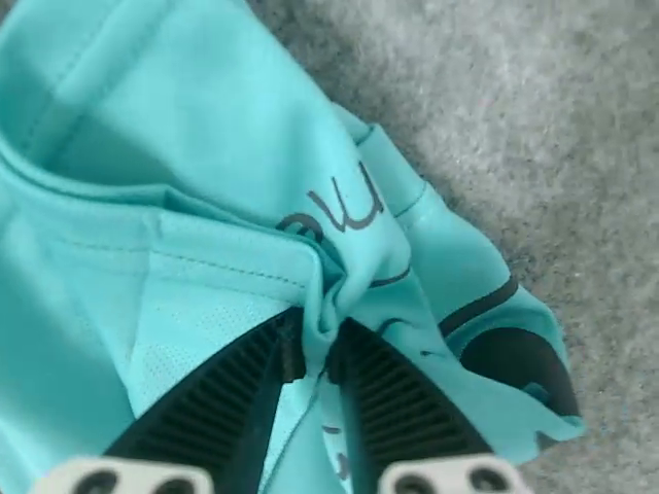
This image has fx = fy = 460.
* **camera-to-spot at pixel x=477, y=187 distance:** 13 centimetres
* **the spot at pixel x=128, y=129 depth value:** 11 centimetres
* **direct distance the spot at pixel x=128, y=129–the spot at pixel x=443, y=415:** 9 centimetres
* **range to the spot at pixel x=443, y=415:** 9 centimetres
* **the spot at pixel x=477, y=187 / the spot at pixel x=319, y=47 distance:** 6 centimetres
